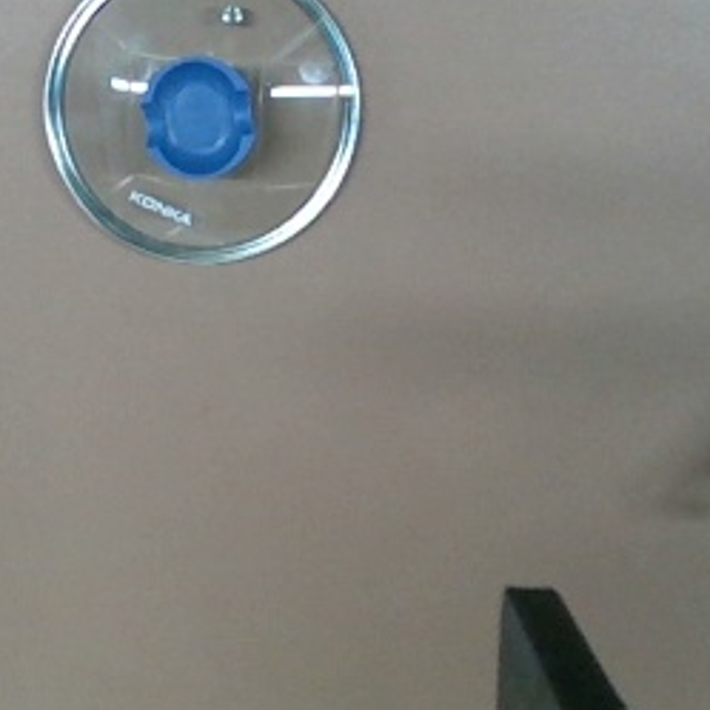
Q: The blue knob at 201,112 width? Answer in m.
A: around 0.054 meters
